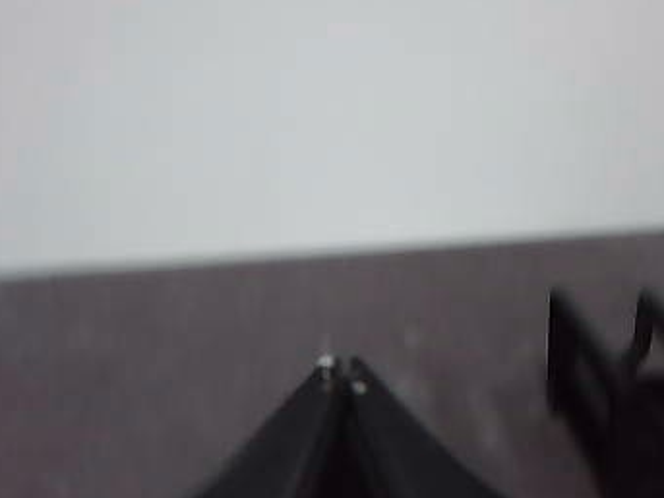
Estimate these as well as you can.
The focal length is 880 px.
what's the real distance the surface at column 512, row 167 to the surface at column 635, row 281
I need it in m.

It's about 0.160m.

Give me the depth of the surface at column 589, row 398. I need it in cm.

It's roughly 49.4cm from the lens.

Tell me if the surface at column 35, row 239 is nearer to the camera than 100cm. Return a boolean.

true

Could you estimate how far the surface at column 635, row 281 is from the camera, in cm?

The depth is 73.3cm.

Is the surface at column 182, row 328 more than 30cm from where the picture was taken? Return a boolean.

true

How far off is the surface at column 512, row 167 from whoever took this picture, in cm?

82.0cm from the camera.

